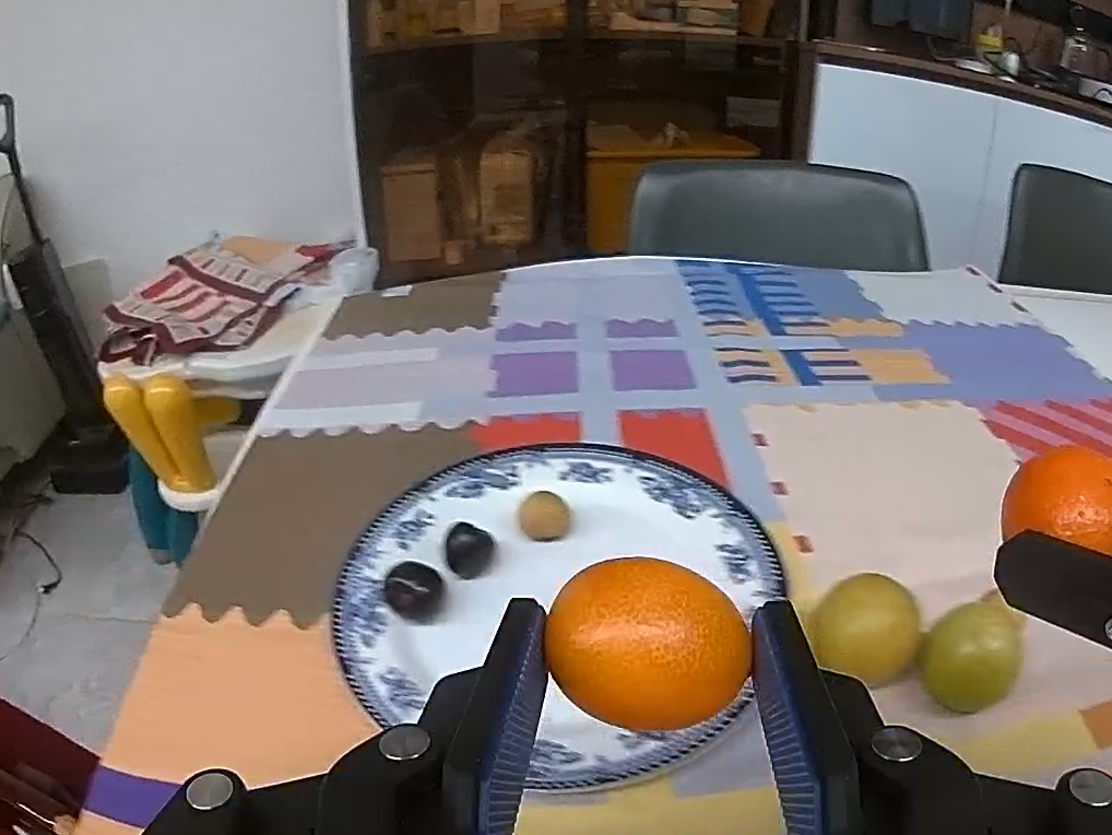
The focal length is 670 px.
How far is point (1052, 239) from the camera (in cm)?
86.0
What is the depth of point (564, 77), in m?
1.114
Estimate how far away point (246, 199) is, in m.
1.362
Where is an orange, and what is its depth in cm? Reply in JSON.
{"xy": [647, 644], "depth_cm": 10.5}
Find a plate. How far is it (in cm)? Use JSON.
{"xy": [635, 506], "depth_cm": 37.1}
